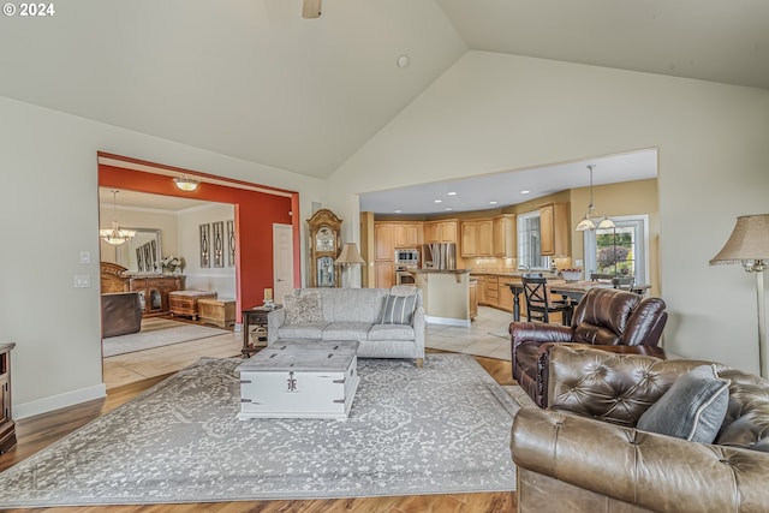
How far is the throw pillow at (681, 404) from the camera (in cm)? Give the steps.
Endpoints: (640, 416), (726, 415)
True span ≈ 29.4 cm
Span in the image = √((726 - 640)² + (416 - 415)²) = 86 px
Focal length ≈ 340 px
Distance = focal length × true span / span in the image = 340 × 29.4 / 86 = 116.2 cm
